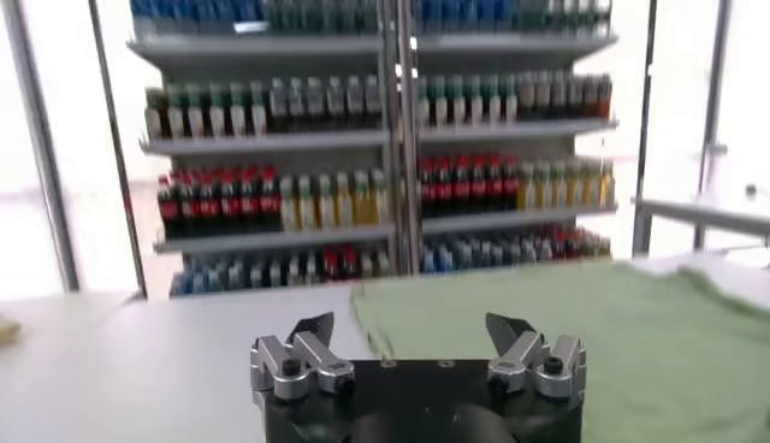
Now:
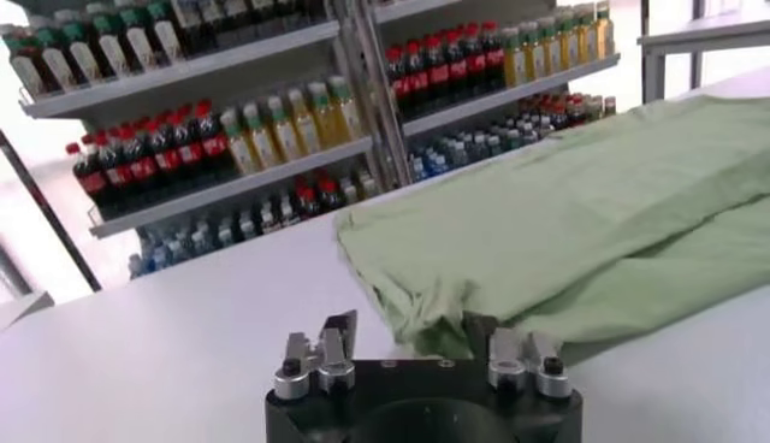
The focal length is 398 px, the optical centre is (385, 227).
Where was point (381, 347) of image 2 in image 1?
hidden
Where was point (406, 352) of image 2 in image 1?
hidden
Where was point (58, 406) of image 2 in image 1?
[160, 352]
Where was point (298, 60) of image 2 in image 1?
[352, 151]
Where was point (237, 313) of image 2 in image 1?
[273, 327]
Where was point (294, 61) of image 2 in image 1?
[348, 151]
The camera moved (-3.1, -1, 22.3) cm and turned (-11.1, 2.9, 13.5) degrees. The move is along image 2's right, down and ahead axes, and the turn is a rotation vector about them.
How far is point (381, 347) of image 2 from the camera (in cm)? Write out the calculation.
Same point in image 1: hidden, so can't triangulate
Depth: about 27.7 cm
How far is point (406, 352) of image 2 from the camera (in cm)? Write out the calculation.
Same point in image 1: hidden, so can't triangulate
Depth: about 26.8 cm
